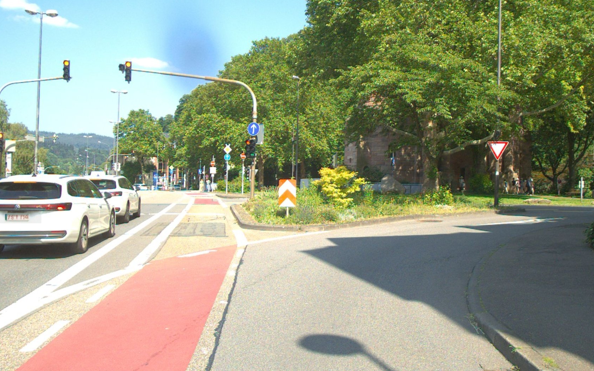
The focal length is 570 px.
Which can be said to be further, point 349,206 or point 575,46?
point 575,46

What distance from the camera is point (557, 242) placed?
11935 mm

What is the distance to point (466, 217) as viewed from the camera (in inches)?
781

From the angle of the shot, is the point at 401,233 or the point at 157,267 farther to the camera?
the point at 401,233

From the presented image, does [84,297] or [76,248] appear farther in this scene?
[76,248]

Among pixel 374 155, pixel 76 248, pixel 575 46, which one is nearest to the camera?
pixel 76 248

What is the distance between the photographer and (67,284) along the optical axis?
8.16m

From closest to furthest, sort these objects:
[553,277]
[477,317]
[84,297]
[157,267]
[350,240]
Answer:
1. [477,317]
2. [84,297]
3. [553,277]
4. [157,267]
5. [350,240]

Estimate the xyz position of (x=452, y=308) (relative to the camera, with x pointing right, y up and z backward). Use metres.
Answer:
(1.90, -1.44, -6.99)

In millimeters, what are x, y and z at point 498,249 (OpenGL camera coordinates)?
(4103, -1235, -11614)

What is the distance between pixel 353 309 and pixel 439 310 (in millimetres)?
1013

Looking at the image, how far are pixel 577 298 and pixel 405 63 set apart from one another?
1701cm

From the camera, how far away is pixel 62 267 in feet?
31.5

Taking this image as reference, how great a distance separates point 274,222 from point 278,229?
782mm

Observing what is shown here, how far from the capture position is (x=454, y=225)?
17.5 m

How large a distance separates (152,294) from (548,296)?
5001mm

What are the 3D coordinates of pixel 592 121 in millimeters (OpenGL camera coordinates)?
(7436, 1528, -14336)

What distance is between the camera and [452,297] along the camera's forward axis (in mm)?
7488

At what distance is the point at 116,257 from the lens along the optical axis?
10.7 metres

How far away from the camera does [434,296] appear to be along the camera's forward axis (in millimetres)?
7522

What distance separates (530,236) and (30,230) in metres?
10.5

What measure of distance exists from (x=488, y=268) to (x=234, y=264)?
4.23 m

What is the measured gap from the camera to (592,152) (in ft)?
47.6
